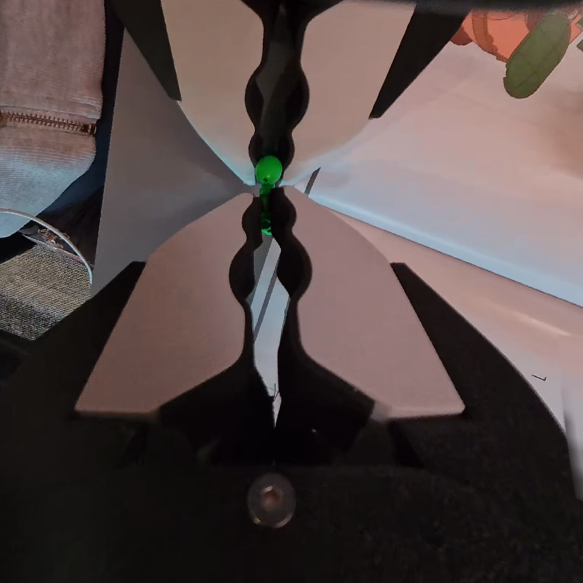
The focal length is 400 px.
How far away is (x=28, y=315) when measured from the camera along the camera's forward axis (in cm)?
117.2

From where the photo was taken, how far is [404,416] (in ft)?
0.223

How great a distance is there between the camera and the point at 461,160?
15.2cm

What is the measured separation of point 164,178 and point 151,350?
0.131 metres

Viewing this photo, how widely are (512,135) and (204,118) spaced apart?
115 mm

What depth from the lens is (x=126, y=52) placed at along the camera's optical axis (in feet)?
0.529

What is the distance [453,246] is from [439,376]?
10.8 cm

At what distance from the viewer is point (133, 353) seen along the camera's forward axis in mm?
74

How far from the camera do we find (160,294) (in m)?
0.085

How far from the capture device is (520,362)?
0.181 m

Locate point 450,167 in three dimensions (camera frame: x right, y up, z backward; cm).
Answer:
(6.3, 5.1, -15.4)

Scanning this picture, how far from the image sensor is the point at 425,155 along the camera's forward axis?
154 mm

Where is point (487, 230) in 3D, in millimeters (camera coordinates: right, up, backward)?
(79, 26, -161)

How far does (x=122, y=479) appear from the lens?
0.181 ft

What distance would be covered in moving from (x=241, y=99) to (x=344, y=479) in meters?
0.103

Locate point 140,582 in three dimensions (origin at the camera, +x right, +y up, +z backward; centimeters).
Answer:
(-1.6, -3.0, -4.8)
